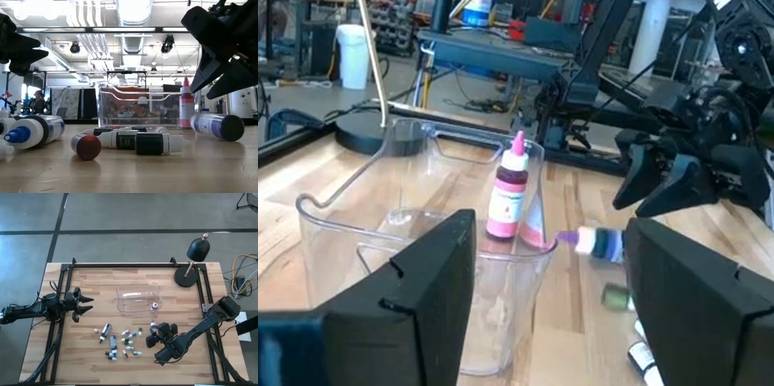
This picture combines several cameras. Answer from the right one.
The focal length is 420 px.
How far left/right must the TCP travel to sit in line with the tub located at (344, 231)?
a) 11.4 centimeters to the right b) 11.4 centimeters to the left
b) 11.4 centimeters to the left
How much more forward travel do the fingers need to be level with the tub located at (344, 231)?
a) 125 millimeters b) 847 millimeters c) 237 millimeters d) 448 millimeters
a) 125 millimeters
